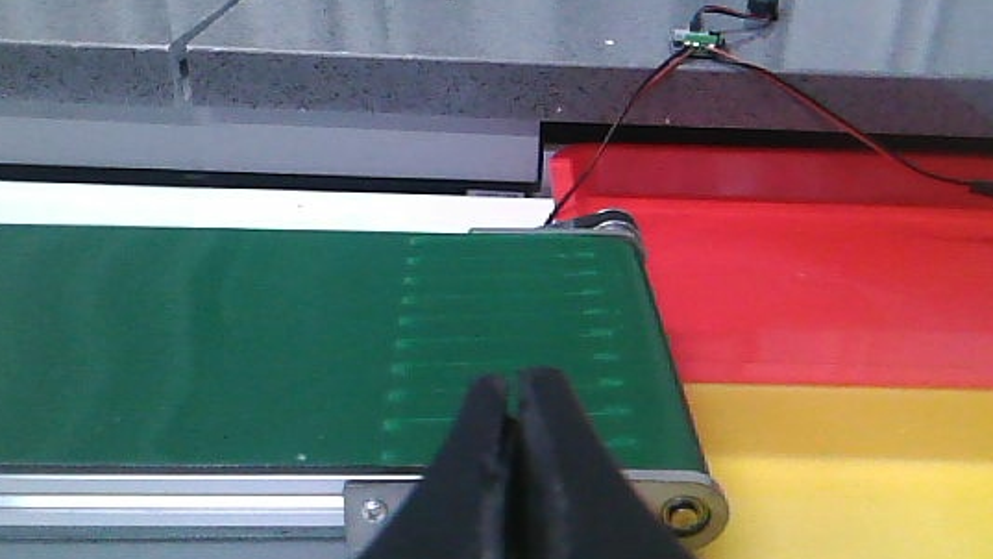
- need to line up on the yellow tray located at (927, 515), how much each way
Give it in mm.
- Move the gripper 154 millimeters right and 168 millimeters down.
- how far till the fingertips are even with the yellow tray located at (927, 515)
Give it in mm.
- That'd be 190 millimeters.
